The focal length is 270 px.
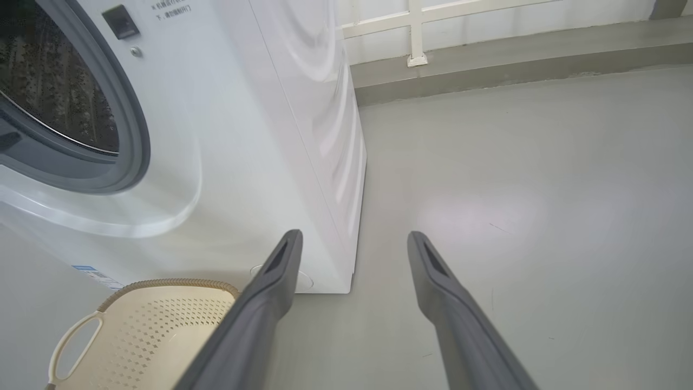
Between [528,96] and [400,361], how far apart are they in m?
0.86

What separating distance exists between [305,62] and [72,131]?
41.8 cm

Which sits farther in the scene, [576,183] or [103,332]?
[576,183]

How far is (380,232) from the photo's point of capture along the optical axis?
1.826ft

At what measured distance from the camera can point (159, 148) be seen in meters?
0.29

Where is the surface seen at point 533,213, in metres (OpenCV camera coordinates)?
(0.361, 0.036, 0.501)

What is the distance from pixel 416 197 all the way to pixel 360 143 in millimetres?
190

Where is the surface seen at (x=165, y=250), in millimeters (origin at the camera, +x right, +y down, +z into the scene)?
(-289, 88, 414)

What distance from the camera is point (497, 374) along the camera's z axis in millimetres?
51

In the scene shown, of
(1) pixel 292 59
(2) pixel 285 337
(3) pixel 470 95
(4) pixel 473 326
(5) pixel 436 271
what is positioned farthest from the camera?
(3) pixel 470 95

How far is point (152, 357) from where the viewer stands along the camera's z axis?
18.38 inches

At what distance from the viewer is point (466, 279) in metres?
0.44

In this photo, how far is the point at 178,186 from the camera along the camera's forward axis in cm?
32.8

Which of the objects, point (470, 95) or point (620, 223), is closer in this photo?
point (620, 223)

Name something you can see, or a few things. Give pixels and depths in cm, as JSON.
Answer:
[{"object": "basket", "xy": [146, 330], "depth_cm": 46.6}, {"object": "machine", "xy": [352, 236], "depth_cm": 49.9}, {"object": "white railing", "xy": [417, 32], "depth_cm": 87.4}]

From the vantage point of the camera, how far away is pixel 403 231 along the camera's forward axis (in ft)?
1.79

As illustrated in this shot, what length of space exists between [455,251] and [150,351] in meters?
0.59

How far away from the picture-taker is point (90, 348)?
1.284 ft
